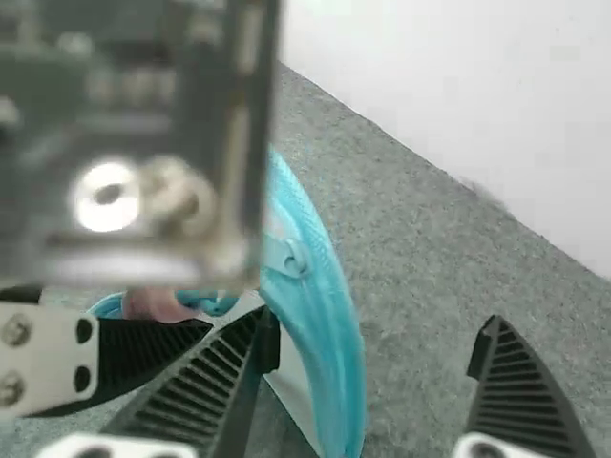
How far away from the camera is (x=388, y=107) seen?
0.50m

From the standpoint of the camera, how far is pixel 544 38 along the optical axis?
36.6cm

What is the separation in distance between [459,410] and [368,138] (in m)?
0.30

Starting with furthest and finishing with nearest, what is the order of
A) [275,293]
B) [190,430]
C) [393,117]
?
[393,117]
[275,293]
[190,430]

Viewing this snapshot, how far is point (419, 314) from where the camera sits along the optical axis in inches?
13.94

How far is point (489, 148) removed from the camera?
44.8 centimetres

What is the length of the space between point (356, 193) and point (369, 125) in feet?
0.39

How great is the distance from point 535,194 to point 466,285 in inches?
5.34

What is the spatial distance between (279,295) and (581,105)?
369mm

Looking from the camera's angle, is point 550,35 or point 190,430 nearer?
point 190,430

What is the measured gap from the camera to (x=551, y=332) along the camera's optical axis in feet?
1.20

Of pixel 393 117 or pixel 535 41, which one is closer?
pixel 535 41

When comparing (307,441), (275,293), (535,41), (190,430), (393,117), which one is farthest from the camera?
(393,117)

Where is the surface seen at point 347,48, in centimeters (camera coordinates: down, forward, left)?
(-21.3, 50.5, -3.9)

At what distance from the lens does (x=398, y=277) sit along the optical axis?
1.231ft

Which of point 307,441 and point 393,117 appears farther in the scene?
point 393,117

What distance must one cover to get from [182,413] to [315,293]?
0.05m

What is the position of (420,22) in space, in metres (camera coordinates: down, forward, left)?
(-0.208, 0.432, -0.106)

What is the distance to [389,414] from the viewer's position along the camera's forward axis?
0.30m

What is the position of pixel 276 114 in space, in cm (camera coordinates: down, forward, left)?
(-13.5, 49.9, 4.3)

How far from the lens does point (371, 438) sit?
0.945ft

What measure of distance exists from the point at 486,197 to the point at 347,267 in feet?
0.64

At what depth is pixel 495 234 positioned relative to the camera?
1.409 feet
